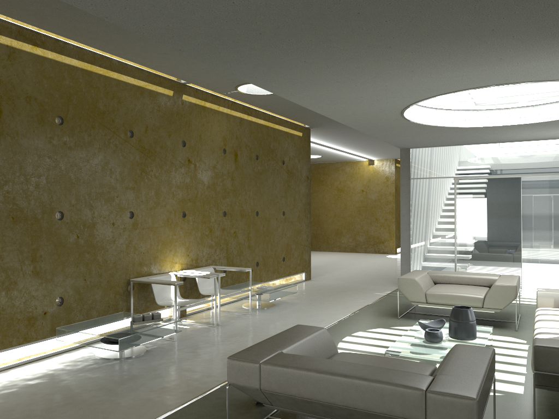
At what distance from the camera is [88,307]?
539 centimetres

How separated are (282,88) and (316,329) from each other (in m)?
2.38

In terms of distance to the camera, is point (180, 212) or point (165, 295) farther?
point (180, 212)

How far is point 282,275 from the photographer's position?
9413mm

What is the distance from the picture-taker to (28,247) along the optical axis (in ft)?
15.6

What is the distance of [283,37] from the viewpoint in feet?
11.1

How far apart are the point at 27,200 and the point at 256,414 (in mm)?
3060

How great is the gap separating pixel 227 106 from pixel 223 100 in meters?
0.13

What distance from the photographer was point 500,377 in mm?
4305

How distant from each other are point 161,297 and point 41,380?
190 centimetres

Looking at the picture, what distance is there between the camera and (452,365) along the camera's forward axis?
2.84m

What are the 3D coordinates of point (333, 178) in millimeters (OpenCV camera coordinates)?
(1989, -1149, 17727)

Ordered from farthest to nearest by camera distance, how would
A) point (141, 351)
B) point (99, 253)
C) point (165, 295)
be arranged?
point (165, 295) → point (99, 253) → point (141, 351)

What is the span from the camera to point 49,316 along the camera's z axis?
4.97 m

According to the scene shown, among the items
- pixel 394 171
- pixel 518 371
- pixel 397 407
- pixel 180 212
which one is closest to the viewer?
pixel 397 407

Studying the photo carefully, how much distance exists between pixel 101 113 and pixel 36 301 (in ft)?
7.20

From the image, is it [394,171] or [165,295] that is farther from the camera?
[394,171]

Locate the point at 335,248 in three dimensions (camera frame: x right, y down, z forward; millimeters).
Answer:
(2046, 1427, 17700)

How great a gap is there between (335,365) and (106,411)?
1884 millimetres

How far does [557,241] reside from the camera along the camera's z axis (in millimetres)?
8109

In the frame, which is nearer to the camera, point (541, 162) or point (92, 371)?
point (92, 371)

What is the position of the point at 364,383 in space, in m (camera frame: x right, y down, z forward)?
(0.46, 0.94, 2.61)

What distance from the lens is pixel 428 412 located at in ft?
8.04
